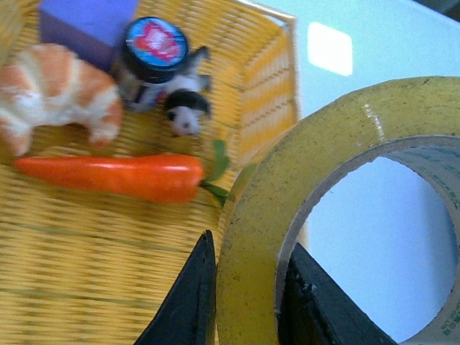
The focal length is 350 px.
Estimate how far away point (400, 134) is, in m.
0.085
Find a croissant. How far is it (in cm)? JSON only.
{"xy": [53, 94], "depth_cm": 25.1}
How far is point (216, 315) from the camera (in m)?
0.084
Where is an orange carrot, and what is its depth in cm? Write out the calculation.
Location: (113, 175)
Opposite edges: (36, 178), (201, 178)
Size in the image = 201 - 36 = 165 px
Physical size ≈ 12.6 cm
Distance from the camera = focal length · physical size / size in the image = 350 · 12.6 / 165 = 26.7 cm
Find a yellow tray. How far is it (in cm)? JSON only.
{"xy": [48, 280], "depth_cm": 25.0}
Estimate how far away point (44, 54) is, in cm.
25.0
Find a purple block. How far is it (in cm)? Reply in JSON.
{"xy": [87, 10], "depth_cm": 25.9}
